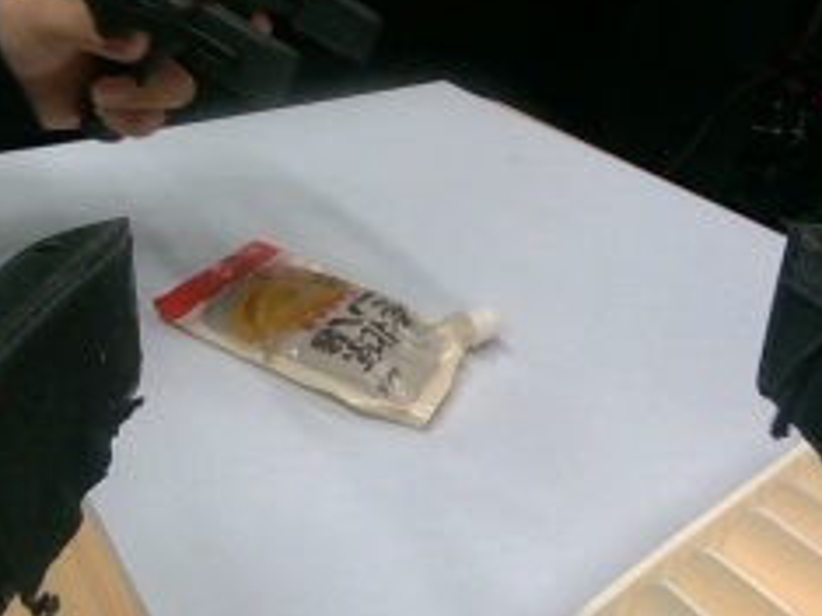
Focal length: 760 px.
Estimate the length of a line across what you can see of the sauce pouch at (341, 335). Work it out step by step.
Physical size ≈ 16.2 cm
Edges: (179, 285), (456, 372)
Size in pixels = √((456 - 179)² + (372 - 285)²) = 290 px
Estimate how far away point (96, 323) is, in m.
0.081
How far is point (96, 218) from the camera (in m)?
0.500
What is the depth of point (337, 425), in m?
0.354
